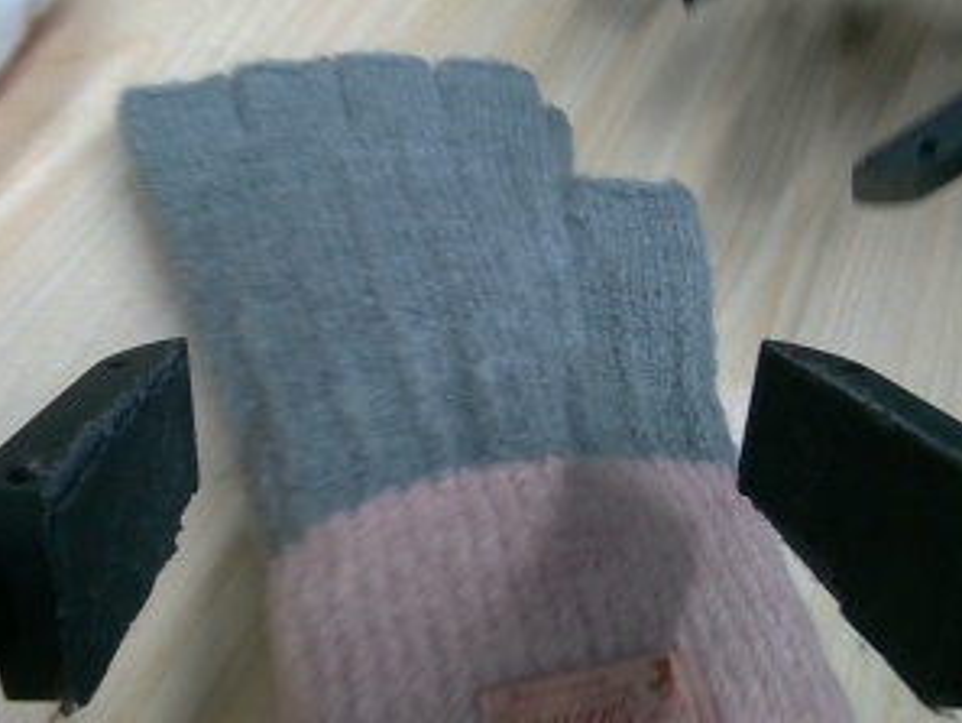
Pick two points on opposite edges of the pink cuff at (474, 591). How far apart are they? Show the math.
Real size ≈ 7.3 cm
Opposite edges: (273, 591), (795, 591)
Apparent size = 795 − 273 = 522 px
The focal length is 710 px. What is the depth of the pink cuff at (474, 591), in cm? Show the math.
Distance = focal length × real size / apparent size = 710 × 7.3 / 522 = 9.9 cm
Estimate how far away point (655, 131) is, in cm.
19.0
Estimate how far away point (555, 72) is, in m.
0.19
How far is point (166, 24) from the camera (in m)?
0.17
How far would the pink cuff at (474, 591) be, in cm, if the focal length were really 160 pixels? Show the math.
Distance = focal length × real size / apparent size = 160 × 7.3 / 522 = 2.2 cm
